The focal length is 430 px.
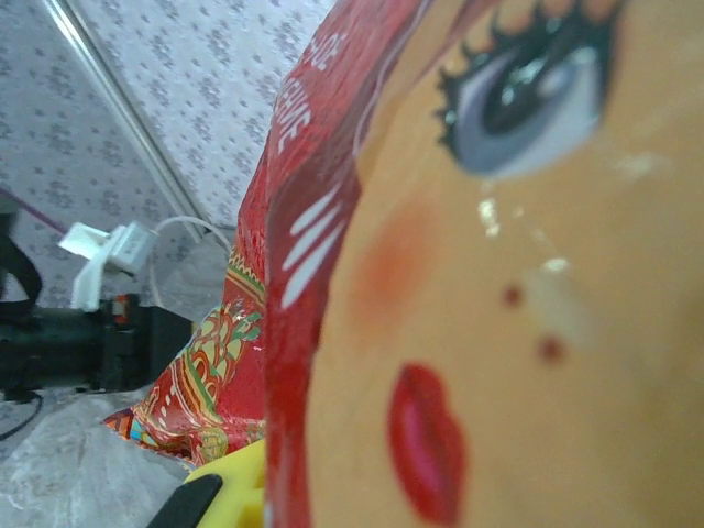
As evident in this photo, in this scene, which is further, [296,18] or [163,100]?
[163,100]

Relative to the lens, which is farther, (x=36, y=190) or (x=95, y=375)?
(x=36, y=190)

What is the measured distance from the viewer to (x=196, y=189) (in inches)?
34.63

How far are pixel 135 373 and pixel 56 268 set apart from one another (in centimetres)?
52.9

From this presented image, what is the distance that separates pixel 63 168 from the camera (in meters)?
0.693

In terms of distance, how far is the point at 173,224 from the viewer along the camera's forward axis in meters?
0.907

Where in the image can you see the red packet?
[495, 275]

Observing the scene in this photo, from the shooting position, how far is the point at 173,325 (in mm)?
334

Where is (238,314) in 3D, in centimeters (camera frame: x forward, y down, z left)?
(14.4, 1.7, 3.9)

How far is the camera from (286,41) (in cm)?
53.8

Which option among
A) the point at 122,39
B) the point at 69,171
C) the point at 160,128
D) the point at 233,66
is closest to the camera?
the point at 233,66

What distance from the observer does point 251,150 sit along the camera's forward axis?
0.718 metres

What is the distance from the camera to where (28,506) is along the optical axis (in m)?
0.574

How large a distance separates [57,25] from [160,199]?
1.058ft

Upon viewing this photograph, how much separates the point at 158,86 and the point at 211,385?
708mm

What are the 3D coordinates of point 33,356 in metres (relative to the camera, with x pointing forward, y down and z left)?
(0.272, 0.059, 0.205)

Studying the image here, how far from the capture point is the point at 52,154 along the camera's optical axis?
2.217ft

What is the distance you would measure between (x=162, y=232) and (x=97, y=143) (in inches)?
8.37
